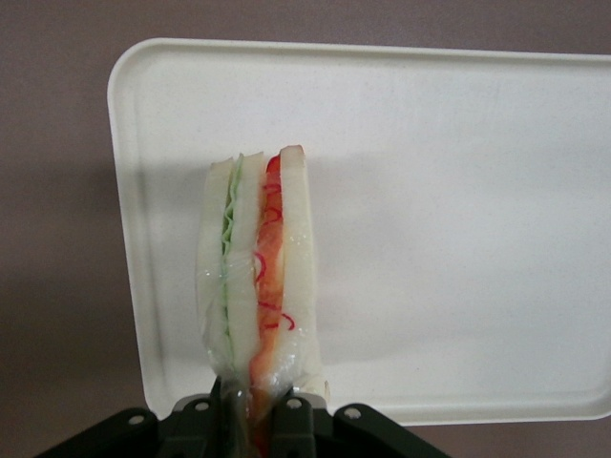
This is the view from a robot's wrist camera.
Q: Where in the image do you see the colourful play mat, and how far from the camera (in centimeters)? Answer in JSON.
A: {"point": null, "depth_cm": null}
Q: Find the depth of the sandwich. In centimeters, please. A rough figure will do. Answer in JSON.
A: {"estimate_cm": 14}
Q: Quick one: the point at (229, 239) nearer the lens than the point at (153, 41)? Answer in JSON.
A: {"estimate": true}
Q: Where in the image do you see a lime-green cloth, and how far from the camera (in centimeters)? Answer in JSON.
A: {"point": null, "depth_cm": null}
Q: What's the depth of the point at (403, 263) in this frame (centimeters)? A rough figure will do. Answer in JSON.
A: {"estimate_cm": 26}
